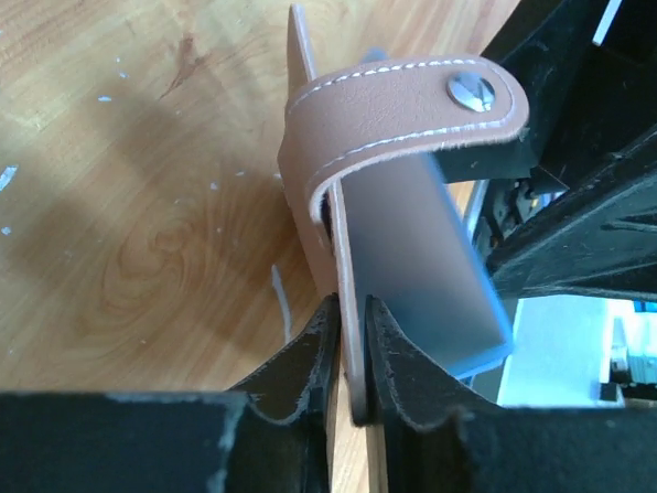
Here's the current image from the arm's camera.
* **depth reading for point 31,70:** 0.134 metres.
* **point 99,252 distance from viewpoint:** 0.145 metres.
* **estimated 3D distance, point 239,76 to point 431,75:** 0.112 metres.
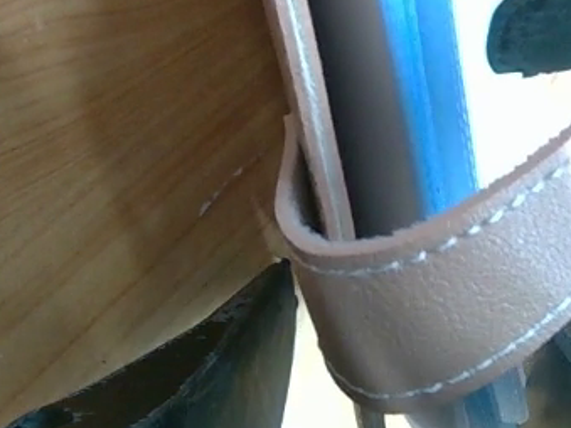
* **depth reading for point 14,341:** 0.125 metres.
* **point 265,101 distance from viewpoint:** 0.148 metres.
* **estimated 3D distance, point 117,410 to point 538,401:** 0.064 metres.
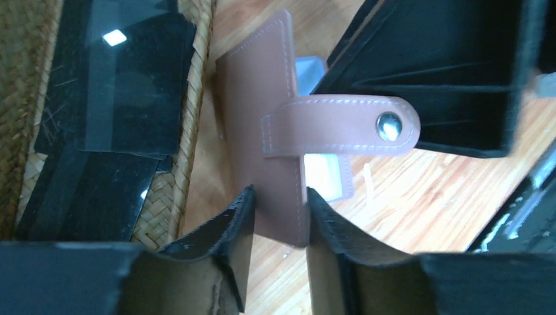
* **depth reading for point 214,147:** 0.185 metres.
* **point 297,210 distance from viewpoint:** 0.120 metres.
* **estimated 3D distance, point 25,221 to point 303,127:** 0.157 metres.
